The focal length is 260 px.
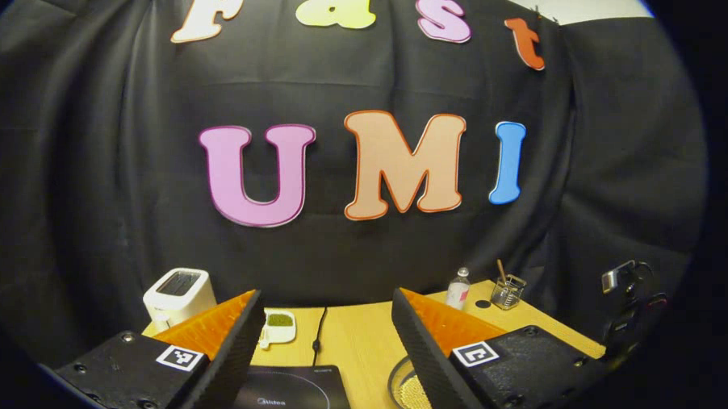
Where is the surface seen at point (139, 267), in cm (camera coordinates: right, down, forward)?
(-69.5, 26.0, 56.8)

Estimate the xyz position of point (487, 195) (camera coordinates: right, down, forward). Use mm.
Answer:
(382, -21, 734)

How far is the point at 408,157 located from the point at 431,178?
9.2cm

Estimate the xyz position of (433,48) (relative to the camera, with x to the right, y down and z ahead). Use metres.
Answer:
(0.216, -0.478, 0.579)

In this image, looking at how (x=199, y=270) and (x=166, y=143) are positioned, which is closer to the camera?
(x=166, y=143)

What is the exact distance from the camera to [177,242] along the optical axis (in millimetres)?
583

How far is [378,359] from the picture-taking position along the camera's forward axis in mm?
509

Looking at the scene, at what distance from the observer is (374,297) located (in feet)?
2.459

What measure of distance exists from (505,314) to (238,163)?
35.76 inches

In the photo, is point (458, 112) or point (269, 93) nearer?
point (269, 93)

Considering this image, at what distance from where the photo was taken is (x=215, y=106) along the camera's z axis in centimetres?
51.5

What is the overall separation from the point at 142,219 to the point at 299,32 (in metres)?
0.741

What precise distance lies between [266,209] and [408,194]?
0.361 meters

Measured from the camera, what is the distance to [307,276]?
68.0 centimetres

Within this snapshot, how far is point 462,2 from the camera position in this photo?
55.7 centimetres

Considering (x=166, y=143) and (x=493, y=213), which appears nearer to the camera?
(x=166, y=143)

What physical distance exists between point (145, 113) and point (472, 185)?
95.9 centimetres

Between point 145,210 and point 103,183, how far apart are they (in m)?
0.160

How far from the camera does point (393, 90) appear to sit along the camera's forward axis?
58.6cm

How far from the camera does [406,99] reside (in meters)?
0.600

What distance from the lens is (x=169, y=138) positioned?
0.507 meters
